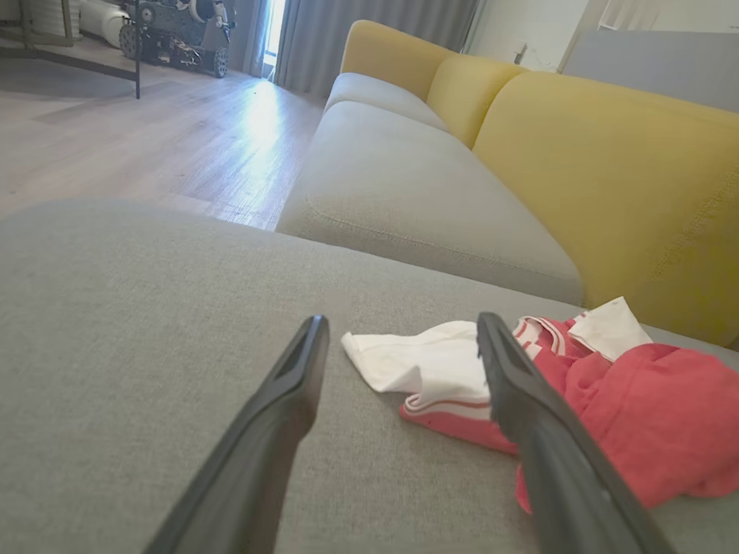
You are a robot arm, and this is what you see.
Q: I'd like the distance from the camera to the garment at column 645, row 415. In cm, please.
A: 22.4 centimetres
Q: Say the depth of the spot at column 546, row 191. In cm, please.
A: 93.9 centimetres
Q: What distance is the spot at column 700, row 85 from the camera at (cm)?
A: 91.2 centimetres
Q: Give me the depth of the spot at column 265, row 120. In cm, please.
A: 225.3 centimetres
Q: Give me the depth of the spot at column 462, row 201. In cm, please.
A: 72.5 centimetres
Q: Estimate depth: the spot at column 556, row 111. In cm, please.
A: 99.6 centimetres
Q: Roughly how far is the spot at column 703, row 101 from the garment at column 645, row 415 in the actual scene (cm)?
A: 110.3 centimetres
